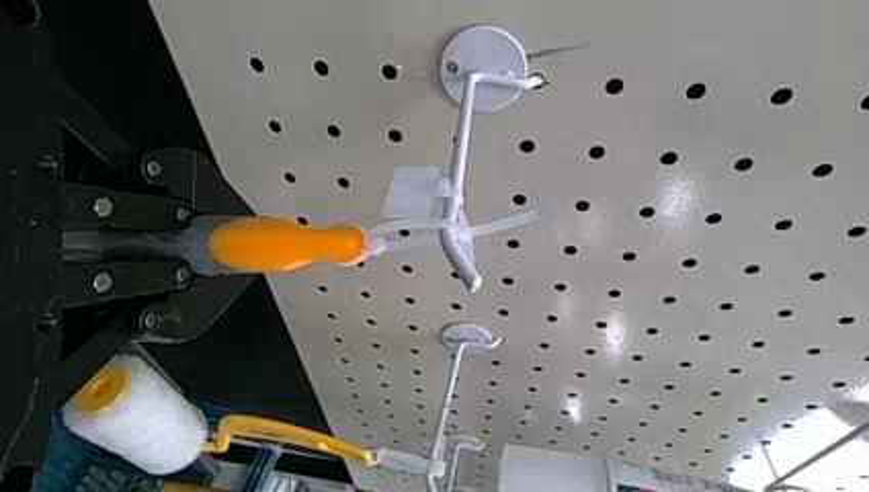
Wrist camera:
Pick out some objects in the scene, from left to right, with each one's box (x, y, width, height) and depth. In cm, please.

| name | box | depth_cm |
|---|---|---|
| white paint roller | [64, 355, 143, 121] | 22.5 |
| white metal hook | [424, 324, 80, 168] | 29.3 |
| white metal hook | [439, 27, 108, 264] | 16.8 |
| white metal hook | [447, 433, 39, 59] | 40.6 |

